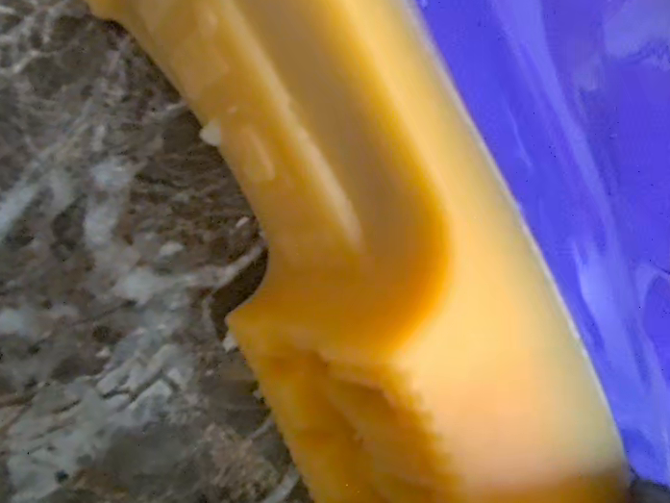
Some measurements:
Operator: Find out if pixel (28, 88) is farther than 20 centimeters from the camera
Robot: No.
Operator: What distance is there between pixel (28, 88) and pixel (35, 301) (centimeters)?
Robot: 3.5 centimeters.
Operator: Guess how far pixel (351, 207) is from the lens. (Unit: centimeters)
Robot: 8.1 centimeters.
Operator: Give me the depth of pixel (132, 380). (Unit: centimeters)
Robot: 12.4 centimeters.
